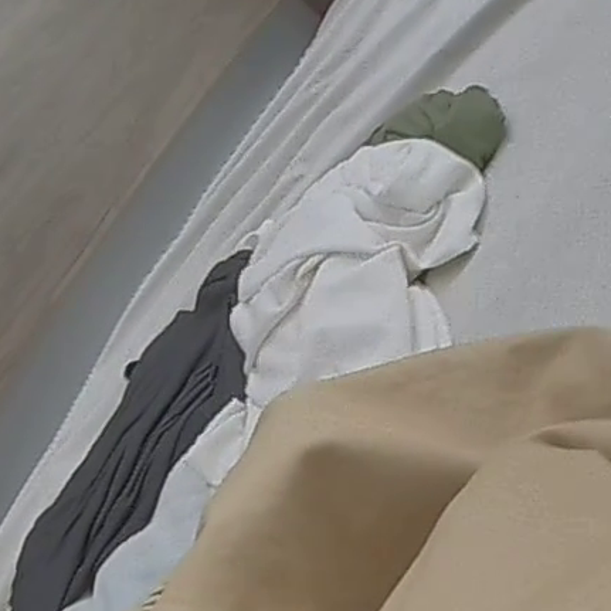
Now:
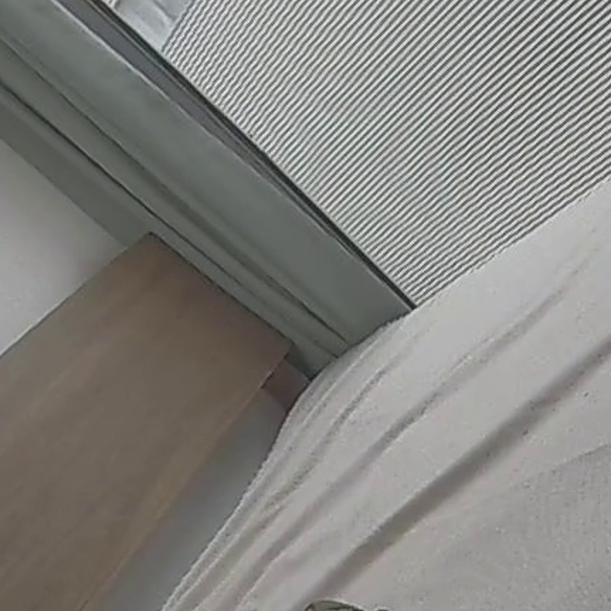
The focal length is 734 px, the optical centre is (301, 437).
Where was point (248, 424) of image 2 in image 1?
[279, 26]
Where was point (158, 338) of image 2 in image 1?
out of view
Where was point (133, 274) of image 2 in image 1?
out of view
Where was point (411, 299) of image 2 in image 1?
out of view
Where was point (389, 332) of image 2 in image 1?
out of view
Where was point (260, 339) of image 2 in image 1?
out of view
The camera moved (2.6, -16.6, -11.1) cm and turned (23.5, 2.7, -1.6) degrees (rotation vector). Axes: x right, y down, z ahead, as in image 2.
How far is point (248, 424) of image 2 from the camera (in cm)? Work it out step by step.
In image 1: (279, 26)
Lens distortion: too large to triangulate
Depth by eye ≈ 152.8 cm
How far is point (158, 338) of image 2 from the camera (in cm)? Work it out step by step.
In image 1: out of view, so can't triangulate
Depth by eye ≈ 140.2 cm
